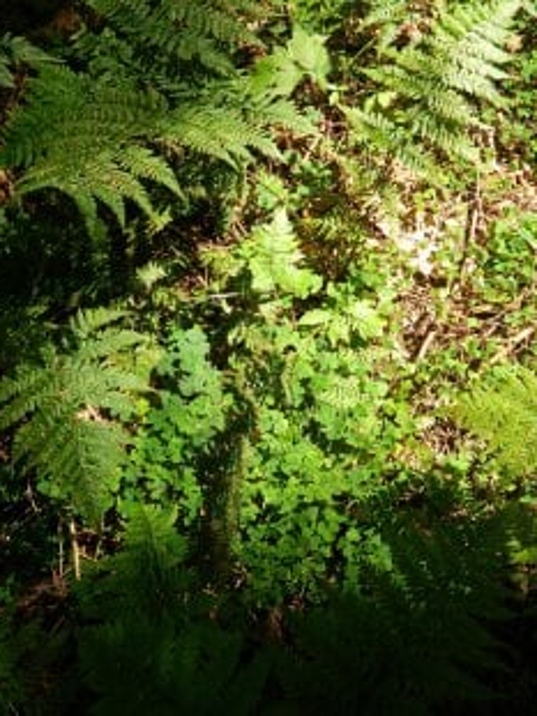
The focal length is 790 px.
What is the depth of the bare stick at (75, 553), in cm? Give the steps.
Endpoints: (72, 519), (75, 580)
Actual span ≈ 27.3 cm
Span in the image = √((75 − 72)² + (580 − 519)²) = 61 px
Depth = focal length × actual span ÷ span in the image = 790 × 27.3 ÷ 61 = 353.6 cm
